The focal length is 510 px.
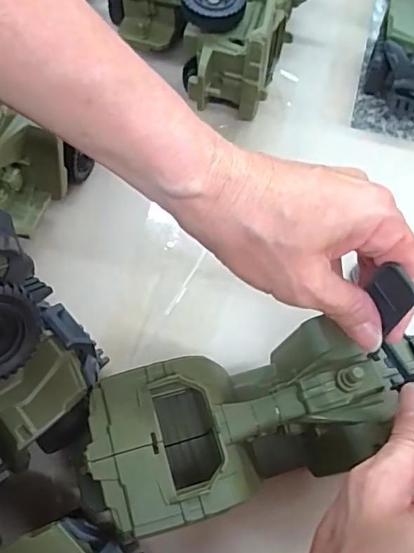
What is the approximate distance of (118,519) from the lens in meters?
0.229

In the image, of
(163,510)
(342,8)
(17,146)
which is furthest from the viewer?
(342,8)

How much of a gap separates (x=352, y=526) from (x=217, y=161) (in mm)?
146

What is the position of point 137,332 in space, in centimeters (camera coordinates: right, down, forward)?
(-4.7, 3.8, 34.0)

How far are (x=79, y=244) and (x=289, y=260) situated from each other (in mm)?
206

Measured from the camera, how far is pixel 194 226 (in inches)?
8.16

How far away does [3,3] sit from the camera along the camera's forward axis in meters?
0.160

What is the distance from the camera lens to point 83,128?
187 mm

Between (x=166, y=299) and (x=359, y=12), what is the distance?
322mm

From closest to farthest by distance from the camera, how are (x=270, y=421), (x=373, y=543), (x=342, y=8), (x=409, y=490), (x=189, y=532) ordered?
(x=373, y=543) < (x=409, y=490) < (x=270, y=421) < (x=189, y=532) < (x=342, y=8)

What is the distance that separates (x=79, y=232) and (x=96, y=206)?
0.078 feet

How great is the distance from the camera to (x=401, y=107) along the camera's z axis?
0.415m

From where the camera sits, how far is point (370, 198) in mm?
209

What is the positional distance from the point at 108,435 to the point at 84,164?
0.210m

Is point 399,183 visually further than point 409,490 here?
Yes

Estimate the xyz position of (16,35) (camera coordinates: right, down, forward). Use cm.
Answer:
(-6.1, -7.6, 16.4)

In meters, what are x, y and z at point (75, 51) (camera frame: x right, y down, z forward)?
(-0.044, -0.074, 0.172)

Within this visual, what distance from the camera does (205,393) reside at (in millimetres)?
250

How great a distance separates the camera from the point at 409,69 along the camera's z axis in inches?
14.95

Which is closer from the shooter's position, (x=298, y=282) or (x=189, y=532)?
(x=298, y=282)

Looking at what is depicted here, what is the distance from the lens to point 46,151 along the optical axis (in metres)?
0.334

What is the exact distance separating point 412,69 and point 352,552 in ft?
1.091
